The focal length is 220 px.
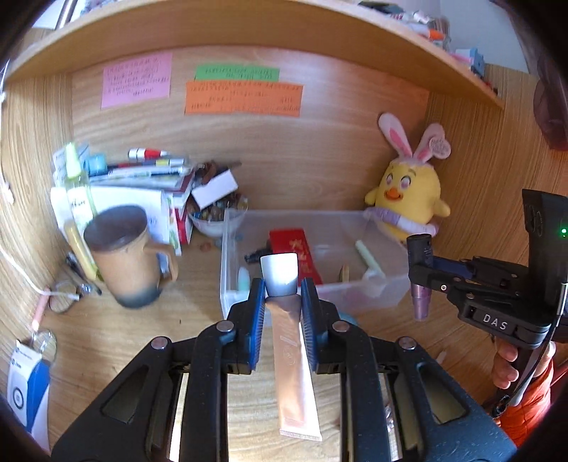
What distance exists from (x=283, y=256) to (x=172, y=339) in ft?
0.650

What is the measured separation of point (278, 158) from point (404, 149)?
0.272 metres

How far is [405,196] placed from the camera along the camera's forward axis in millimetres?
366

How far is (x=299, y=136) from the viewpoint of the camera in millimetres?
390

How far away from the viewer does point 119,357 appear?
16.9cm

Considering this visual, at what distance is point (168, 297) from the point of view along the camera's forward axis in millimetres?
261

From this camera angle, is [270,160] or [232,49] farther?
[270,160]

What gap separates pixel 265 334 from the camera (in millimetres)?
240

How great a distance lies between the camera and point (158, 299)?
25.5cm

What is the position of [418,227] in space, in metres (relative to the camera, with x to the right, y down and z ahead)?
(0.246, -0.004, 0.344)

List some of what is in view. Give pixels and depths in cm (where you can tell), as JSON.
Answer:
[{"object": "brown mug", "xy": [124, 256], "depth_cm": 18.8}, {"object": "silver cap", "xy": [279, 274], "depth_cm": 11.6}, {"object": "peach cosmetic tube", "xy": [296, 366], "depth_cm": 10.1}, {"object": "clear plastic bin", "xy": [387, 284]}]

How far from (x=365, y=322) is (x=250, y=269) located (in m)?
0.185

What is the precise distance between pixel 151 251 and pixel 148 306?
0.091 meters

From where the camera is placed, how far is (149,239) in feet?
0.728

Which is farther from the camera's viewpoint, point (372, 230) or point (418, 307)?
point (372, 230)

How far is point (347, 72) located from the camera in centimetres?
32.6

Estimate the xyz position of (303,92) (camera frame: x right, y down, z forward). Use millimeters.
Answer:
(35, -249, 341)

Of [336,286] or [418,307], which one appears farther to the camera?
[336,286]
